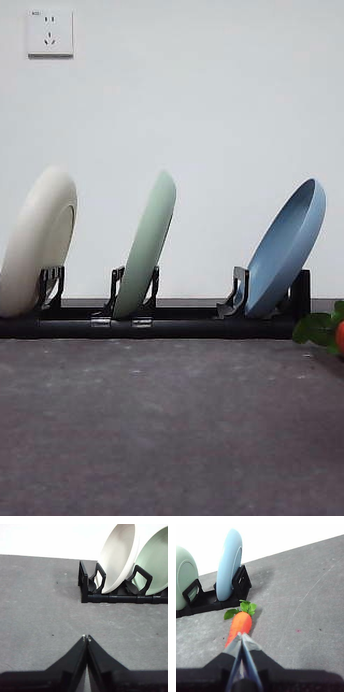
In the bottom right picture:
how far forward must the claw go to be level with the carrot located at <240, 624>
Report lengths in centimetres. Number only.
16.8
